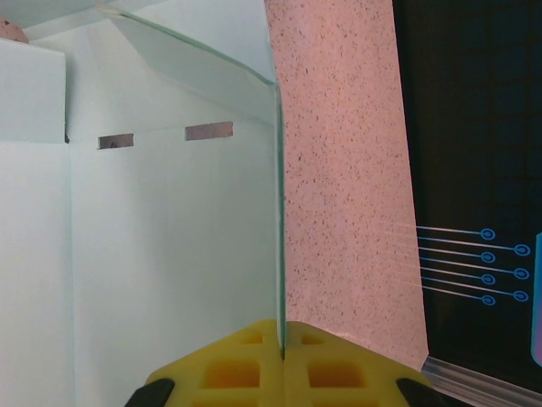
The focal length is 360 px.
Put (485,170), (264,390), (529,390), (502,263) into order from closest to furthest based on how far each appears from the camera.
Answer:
(264,390) < (485,170) < (502,263) < (529,390)

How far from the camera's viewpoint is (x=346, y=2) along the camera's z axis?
329 mm

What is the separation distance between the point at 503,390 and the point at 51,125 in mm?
679

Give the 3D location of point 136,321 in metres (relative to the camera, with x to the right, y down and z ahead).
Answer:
(-0.065, 0.057, 0.172)

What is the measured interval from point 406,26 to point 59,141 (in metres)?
0.416

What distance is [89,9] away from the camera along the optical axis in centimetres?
16.3

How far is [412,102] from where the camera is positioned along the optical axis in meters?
0.460

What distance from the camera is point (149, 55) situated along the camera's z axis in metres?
0.166

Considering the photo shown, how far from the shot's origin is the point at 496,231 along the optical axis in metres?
0.464

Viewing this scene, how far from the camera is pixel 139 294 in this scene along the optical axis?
0.564 ft

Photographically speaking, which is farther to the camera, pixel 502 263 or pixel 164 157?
pixel 502 263

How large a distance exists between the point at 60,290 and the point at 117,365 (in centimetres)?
4.5

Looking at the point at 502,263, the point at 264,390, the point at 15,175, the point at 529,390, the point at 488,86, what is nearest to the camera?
the point at 264,390

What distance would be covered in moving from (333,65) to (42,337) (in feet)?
0.951

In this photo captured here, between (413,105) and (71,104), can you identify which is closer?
(71,104)

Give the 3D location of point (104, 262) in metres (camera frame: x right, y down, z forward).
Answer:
(-0.080, 0.029, 0.173)

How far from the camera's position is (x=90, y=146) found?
17.0 cm

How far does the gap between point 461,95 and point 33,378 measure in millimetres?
474

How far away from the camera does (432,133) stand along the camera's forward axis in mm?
462

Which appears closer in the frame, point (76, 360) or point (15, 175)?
point (15, 175)

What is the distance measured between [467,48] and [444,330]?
1.424ft

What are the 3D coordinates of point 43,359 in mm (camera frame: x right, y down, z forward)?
(-103, 71, 162)

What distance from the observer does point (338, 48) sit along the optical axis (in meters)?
0.325
